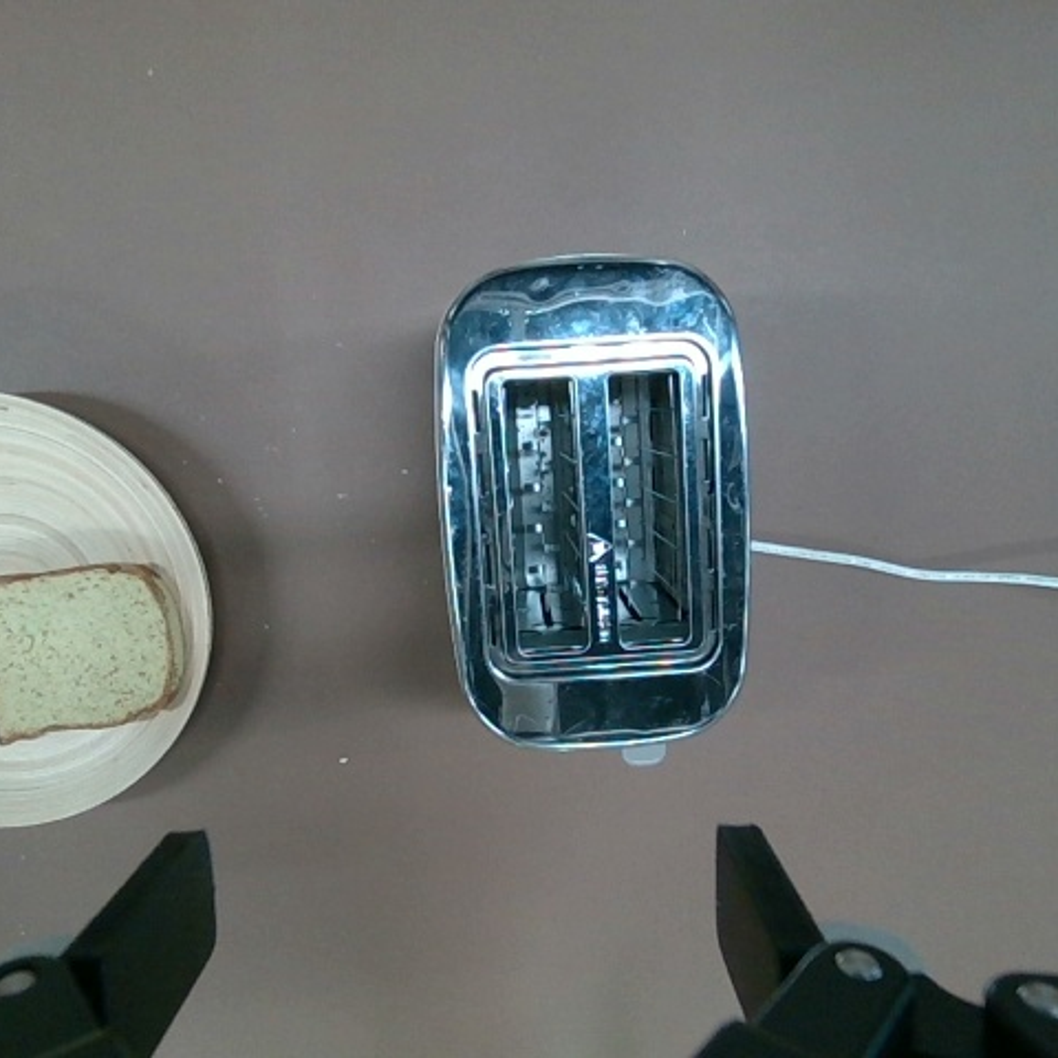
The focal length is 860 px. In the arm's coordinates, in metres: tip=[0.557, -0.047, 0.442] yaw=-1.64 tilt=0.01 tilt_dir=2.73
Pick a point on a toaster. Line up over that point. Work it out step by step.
Toaster: pixel (591, 402)
Going straight down, the gripper lands at: (496, 583)
Error right in the image ≈ 0.049 m
Error up in the image ≈ 0.091 m
Image right, in the arm's axes = (cos(yaw), sin(yaw)) = (cos(-1.64), sin(-1.64)) = (-0.069, -0.998)
Image up, in the arm's axes = (-sin(yaw), cos(yaw)) = (0.998, -0.069)
Move = error right × image right + error up × image up = 0.049 × (-0.069, -0.998) + 0.091 × (0.998, -0.069) = (0.087, -0.055) m
New position = tip + move = (0.557, -0.047) + (0.087, -0.055) = (0.644, -0.102) m
Distance to move = √(0.087² + (-0.055)²) = 0.103 m
Already lined up (within 0.02 m)? 0.103 ≥ 0.02, so no
